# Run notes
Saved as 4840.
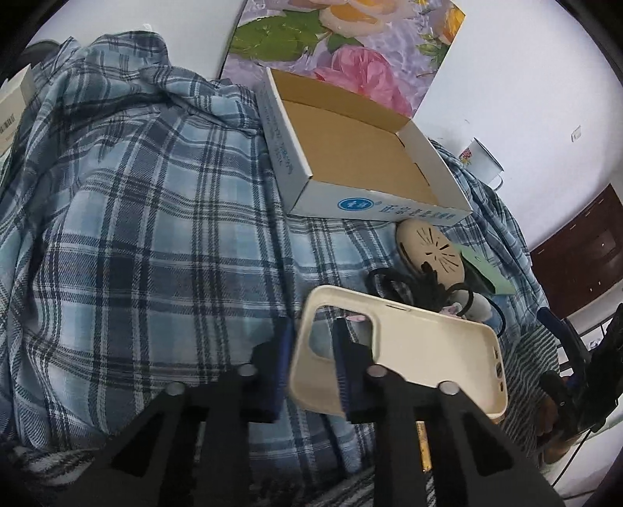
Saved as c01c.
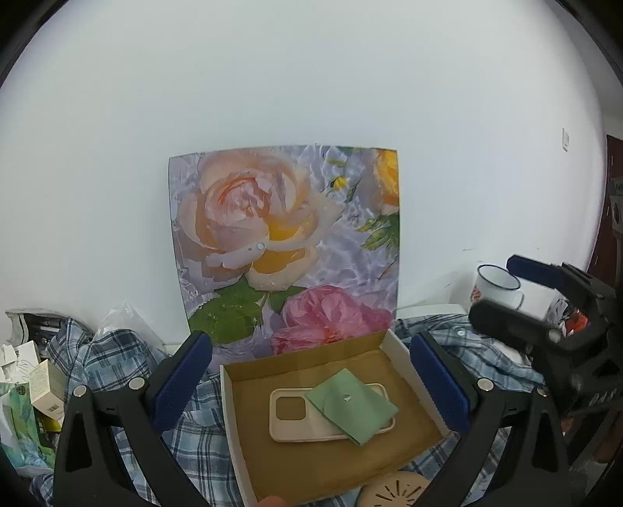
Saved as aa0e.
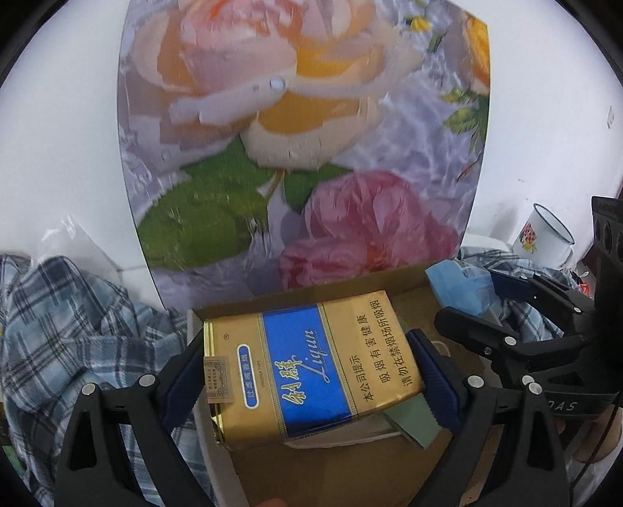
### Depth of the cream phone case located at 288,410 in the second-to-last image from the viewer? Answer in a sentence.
Seen from the camera, the cream phone case located at 288,410 in the second-to-last image lies at a depth of 9.8 inches.

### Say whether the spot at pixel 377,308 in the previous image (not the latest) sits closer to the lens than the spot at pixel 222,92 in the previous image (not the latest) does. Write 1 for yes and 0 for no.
0

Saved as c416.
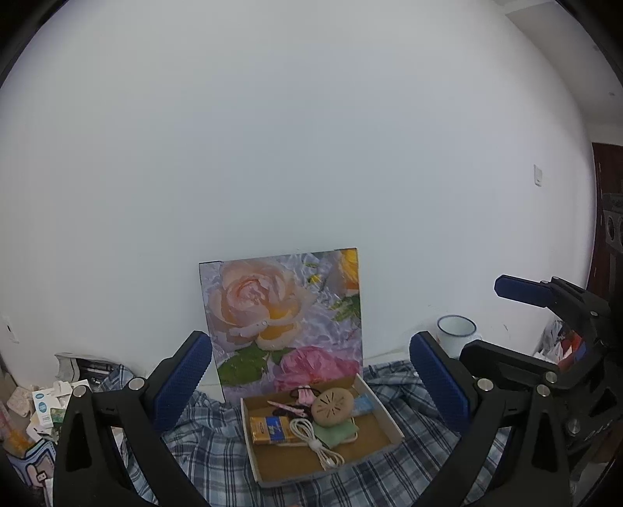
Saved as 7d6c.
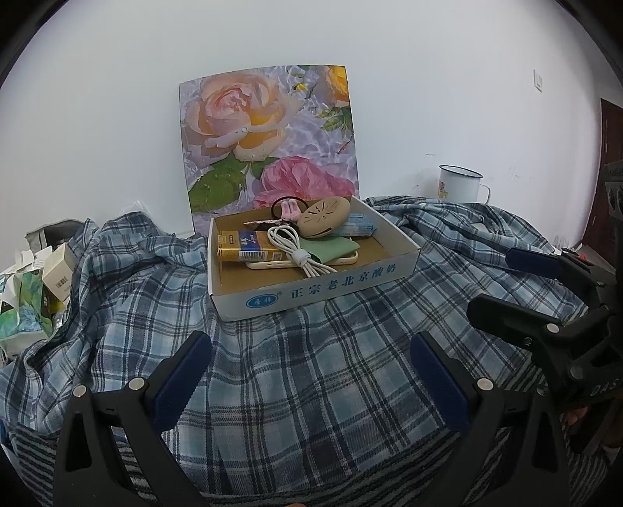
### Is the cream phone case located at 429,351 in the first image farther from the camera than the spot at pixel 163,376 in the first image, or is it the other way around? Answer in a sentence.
As for the cream phone case located at 429,351 in the first image and the spot at pixel 163,376 in the first image, the farther away is the cream phone case located at 429,351 in the first image.

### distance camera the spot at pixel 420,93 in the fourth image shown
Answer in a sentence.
The camera is separated from the spot at pixel 420,93 in the fourth image shown by 18.0 inches.

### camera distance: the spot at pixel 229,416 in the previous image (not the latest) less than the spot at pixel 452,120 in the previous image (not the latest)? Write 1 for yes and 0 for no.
1

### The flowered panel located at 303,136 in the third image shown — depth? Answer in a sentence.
Along the camera's viewing axis, the flowered panel located at 303,136 in the third image shown is 5.3 inches out.

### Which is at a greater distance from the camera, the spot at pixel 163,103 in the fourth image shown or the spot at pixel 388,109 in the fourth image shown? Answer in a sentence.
As for the spot at pixel 163,103 in the fourth image shown and the spot at pixel 388,109 in the fourth image shown, the farther away is the spot at pixel 388,109 in the fourth image shown.

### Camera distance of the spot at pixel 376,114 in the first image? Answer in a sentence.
The photo places the spot at pixel 376,114 in the first image at a depth of 11.4 inches.

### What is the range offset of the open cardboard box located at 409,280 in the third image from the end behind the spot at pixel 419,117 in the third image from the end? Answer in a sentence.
Relative to the camera, the open cardboard box located at 409,280 in the third image from the end is deeper than the spot at pixel 419,117 in the third image from the end by 2.7 inches.

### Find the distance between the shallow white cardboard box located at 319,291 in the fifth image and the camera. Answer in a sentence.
The camera sees the shallow white cardboard box located at 319,291 in the fifth image at a depth of 9.4 inches.

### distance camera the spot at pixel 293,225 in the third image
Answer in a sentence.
In camera coordinates, the spot at pixel 293,225 in the third image has a depth of 6.6 inches.

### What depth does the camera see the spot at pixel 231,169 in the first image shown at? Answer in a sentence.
By my estimate, the spot at pixel 231,169 in the first image shown is 6.6 inches from the camera.

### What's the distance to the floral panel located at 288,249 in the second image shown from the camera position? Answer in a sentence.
The scene depth at the floral panel located at 288,249 in the second image shown is 11.2 inches.

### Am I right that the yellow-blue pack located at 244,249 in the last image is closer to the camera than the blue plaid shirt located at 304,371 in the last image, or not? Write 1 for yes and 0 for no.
0

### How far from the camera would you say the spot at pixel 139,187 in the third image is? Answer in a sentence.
Looking through the camera, the spot at pixel 139,187 in the third image is about 4.9 inches away.

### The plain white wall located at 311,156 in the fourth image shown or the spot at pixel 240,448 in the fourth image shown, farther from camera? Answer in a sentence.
Of the plain white wall located at 311,156 in the fourth image shown and the spot at pixel 240,448 in the fourth image shown, the one farther from the camera is the plain white wall located at 311,156 in the fourth image shown.

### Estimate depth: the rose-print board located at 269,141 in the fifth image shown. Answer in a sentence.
Measured from the camera, the rose-print board located at 269,141 in the fifth image shown is 13.8 inches away.

